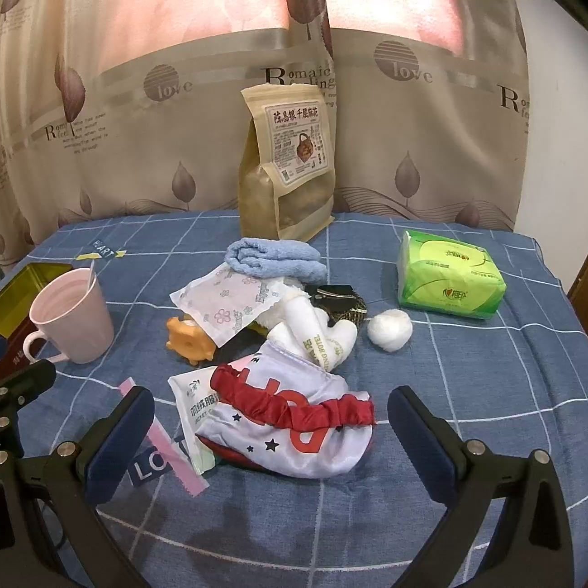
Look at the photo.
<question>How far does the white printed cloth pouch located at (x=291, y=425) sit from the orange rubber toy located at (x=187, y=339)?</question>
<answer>About 4.9 in.</answer>
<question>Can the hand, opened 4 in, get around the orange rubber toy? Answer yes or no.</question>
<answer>Yes.</answer>
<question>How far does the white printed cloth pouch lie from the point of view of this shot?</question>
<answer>About 6.8 in.</answer>
